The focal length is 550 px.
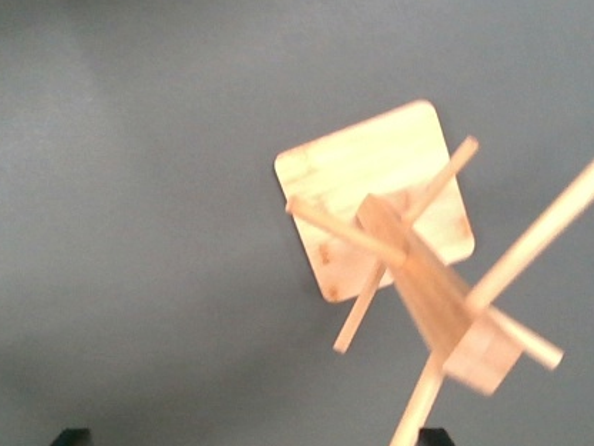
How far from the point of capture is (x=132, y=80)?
536 millimetres

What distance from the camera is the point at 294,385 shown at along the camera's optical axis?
60.0 cm

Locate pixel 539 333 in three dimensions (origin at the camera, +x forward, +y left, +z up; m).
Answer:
(0.592, -0.259, -0.119)

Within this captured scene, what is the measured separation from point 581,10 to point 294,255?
35.6 centimetres

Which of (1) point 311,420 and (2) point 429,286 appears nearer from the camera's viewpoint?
(2) point 429,286

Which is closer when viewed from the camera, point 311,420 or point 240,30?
point 240,30

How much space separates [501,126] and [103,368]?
48.6cm

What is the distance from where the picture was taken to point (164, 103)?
0.540 m

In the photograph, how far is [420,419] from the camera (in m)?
0.247

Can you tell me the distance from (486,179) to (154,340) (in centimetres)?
38.3

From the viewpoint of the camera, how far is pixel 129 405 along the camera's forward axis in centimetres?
60.2

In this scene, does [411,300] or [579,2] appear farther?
[579,2]

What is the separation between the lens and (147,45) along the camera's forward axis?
1.737 ft

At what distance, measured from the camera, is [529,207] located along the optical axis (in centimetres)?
56.5

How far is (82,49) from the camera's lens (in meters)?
0.529

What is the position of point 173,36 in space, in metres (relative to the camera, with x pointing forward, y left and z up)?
(0.528, 0.117, 0.176)

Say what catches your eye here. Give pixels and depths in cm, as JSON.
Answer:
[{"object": "wooden rack", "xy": [421, 280], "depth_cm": 29.2}]

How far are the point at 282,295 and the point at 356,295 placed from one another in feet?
0.254
